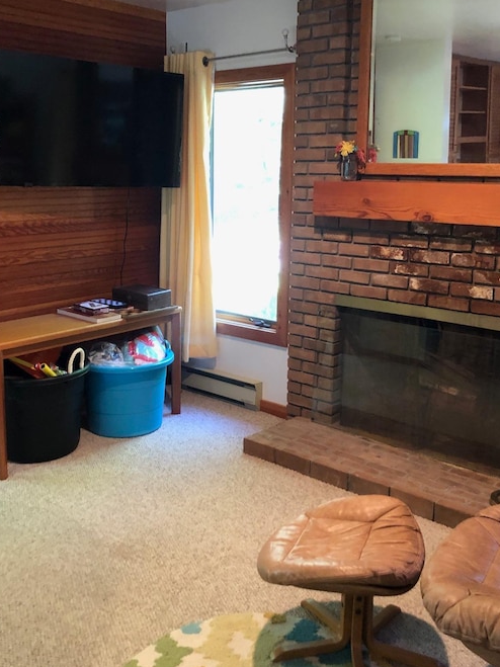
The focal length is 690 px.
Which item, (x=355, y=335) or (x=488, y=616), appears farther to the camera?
(x=355, y=335)

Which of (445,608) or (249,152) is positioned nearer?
(445,608)

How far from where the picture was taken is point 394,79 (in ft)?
10.4

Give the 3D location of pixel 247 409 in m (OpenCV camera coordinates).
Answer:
(-0.02, 0.45, 4.09)

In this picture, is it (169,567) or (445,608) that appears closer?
(445,608)

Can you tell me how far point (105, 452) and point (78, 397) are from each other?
12.4 inches

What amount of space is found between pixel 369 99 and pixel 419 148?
366 mm

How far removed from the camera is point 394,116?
10.5ft

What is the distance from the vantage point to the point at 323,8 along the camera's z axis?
3312 millimetres

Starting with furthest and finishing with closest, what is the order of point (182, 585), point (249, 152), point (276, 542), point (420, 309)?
1. point (249, 152)
2. point (420, 309)
3. point (182, 585)
4. point (276, 542)

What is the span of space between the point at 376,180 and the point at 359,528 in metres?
1.79

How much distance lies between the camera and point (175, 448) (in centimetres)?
354

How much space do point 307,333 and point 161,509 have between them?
4.13ft

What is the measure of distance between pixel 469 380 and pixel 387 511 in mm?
1218

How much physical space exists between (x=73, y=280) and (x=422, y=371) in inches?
77.4

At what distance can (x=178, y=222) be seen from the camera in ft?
13.4

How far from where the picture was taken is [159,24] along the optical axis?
4.04 m

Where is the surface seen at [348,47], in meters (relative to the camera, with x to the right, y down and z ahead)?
(0.48, -1.40, 3.30)

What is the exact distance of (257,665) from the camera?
207 cm

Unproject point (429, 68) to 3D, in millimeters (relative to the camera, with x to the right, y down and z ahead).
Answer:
(805, -1190, 3047)

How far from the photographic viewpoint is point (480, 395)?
317cm

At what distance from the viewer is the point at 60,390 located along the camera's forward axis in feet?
10.7

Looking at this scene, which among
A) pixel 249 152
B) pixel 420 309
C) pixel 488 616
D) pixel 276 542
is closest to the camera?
pixel 488 616
